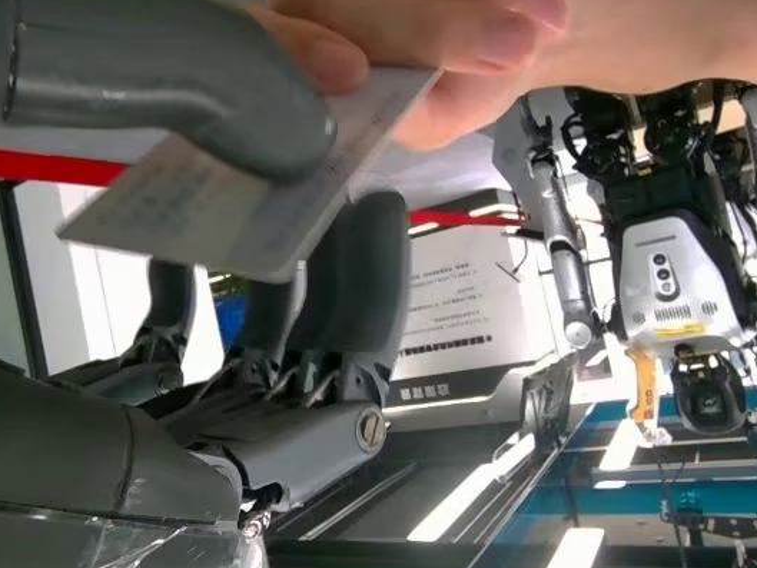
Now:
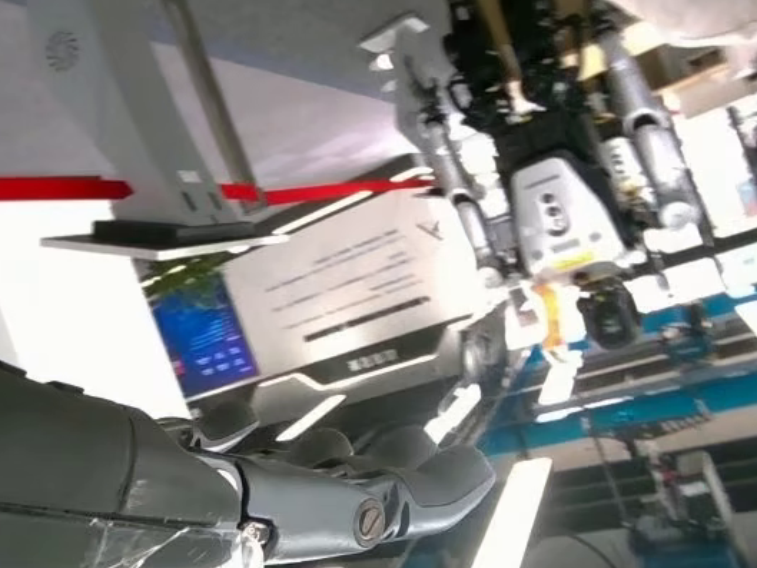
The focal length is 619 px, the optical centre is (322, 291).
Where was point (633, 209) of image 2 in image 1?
[756, 284]
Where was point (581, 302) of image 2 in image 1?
[678, 375]
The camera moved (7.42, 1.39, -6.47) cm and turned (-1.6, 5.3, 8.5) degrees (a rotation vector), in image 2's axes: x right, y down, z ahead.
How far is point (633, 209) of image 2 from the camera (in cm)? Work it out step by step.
In image 1: (756, 284)
Lens distortion: small
With the camera's turn undone = (756, 284) rotated by (1.6, -5.3, -8.5) degrees = (670, 211)
Shift in x = 670 − 633 = 37 px
Pixels from centre = 670 − 322 = 348 px
Depth = (focal length × move right − pixels from centre × move ahead) ÷ shift = (619 × 7.42 − 348 × (-6.47)) ÷ 37 = (4592.98 − (-2251.56)) ÷ 37 = 6844.54 ÷ 37 = 185.0 cm
